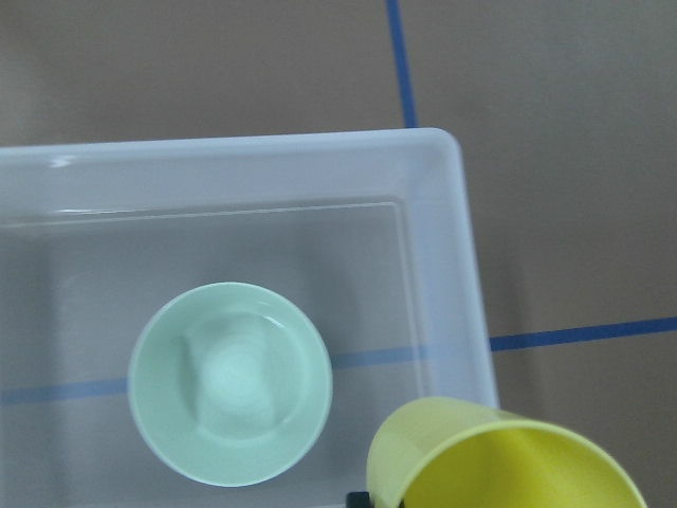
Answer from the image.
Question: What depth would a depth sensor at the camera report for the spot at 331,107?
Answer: 329 millimeters

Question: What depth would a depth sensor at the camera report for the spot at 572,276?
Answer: 316 millimeters

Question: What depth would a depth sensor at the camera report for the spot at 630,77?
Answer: 320 millimeters

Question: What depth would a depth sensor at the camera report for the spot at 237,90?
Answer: 333 millimeters

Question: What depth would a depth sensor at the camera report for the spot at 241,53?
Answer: 335 millimeters

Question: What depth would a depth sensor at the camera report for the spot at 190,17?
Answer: 338 millimeters

